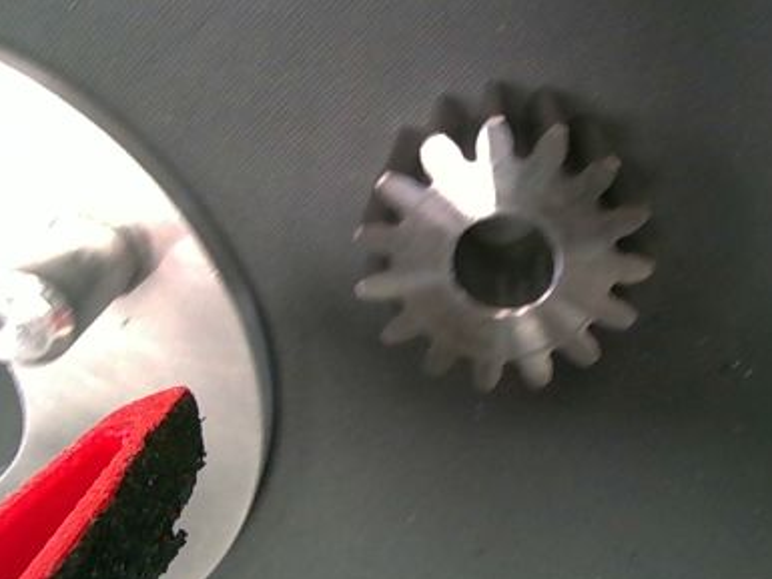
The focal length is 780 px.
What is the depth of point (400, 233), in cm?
10.7
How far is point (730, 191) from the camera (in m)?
0.129
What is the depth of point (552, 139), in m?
0.102
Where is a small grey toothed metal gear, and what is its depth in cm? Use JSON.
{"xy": [494, 211], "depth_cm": 10.5}
